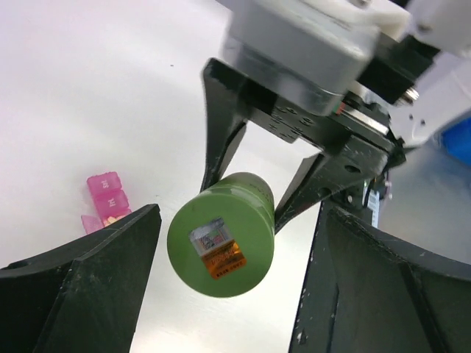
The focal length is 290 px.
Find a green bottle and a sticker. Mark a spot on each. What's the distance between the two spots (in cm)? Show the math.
Green bottle: at (221, 234), depth ≈ 12.7 cm
Sticker: at (221, 255), depth ≈ 12.8 cm
Gap in the image plane ≈ 0.9 cm
Depth gap = 12.8 − 12.7 = 0.1 cm
Total distance = √(gap in the image plane² + depth gap²) = √(0.9² + 0.1²) = 0.9 cm
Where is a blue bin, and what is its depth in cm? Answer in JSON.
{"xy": [457, 137], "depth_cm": 75.6}
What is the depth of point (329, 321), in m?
0.448
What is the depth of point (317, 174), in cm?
16.1
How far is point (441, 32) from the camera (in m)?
0.077
